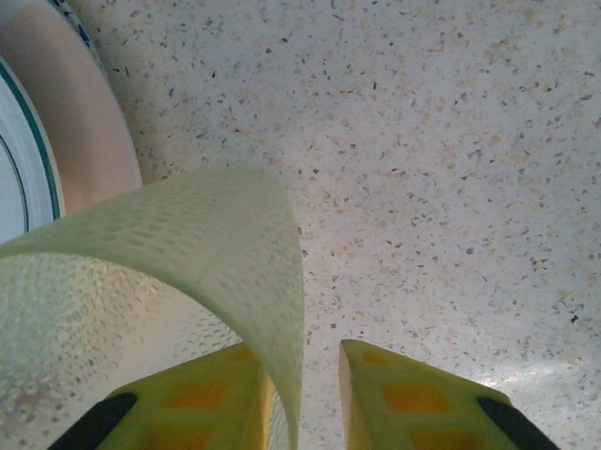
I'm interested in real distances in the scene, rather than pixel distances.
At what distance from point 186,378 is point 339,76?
13.8 cm

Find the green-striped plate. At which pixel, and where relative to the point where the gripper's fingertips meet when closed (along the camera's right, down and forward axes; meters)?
(23,178), offset (-0.131, -0.056, 0.076)

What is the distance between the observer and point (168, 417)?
0.06 m

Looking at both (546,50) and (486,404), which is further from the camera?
(546,50)

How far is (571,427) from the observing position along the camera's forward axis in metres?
0.17

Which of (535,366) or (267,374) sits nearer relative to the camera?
(267,374)

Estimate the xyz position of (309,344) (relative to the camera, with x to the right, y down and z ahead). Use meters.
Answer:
(0.005, 0.062, 0.189)

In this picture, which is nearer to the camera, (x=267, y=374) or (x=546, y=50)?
(x=267, y=374)

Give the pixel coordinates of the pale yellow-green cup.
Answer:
[169,282]

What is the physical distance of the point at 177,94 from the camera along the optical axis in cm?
17.7

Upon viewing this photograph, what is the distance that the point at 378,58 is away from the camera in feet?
0.52

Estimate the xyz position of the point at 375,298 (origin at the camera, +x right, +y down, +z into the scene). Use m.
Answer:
(0.036, 0.036, 0.178)

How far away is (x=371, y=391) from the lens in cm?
6.5

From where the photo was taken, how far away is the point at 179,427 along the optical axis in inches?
2.28

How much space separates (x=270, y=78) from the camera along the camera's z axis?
0.17m

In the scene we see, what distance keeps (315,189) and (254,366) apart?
11.1 cm

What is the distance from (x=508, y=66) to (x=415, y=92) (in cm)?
3.8

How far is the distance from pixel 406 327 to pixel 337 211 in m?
0.07

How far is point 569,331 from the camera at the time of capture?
164mm
